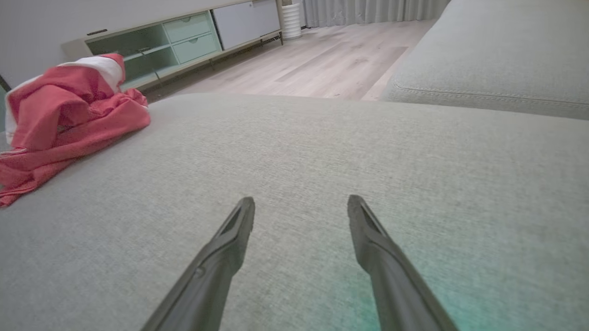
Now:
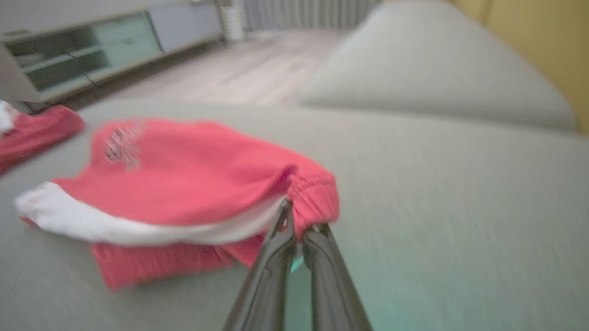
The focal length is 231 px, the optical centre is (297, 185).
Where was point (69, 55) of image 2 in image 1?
[141, 52]
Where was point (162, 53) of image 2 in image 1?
[222, 50]
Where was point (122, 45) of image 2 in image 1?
[187, 43]
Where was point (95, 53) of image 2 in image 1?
[164, 50]
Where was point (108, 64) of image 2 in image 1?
[174, 61]
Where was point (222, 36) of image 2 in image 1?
[279, 33]
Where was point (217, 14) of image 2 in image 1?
[276, 10]
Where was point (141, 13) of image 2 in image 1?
[206, 11]
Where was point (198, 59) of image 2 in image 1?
[256, 57]
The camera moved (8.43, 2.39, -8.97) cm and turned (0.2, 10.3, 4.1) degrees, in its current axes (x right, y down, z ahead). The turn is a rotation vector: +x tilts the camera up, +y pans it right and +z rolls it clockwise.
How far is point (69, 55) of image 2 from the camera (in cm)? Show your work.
Match in image 1: (141, 52)
Lens distortion: too large to triangulate
Depth ≈ 150.5 cm
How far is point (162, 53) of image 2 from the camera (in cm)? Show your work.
Match in image 1: (222, 50)
Lens distortion: small
With the camera's turn undone = (222, 50) rotated by (-0.2, -10.3, -4.1) degrees = (162, 48)
Disparity in y = 48 − 53 = -5 px, too small to triangulate
Depth ≈ 203.6 cm
